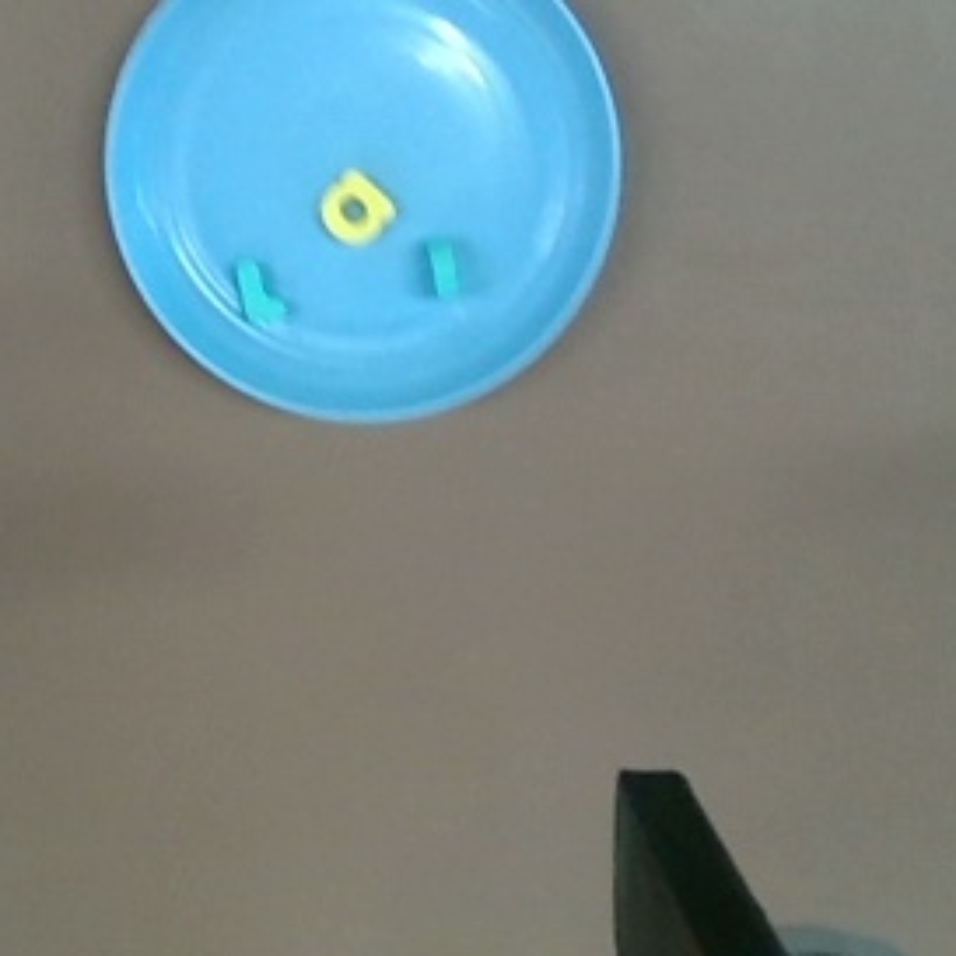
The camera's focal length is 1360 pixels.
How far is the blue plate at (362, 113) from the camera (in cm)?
52.3
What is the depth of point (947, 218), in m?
0.548
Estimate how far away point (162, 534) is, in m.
0.569
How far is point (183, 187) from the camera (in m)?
0.536
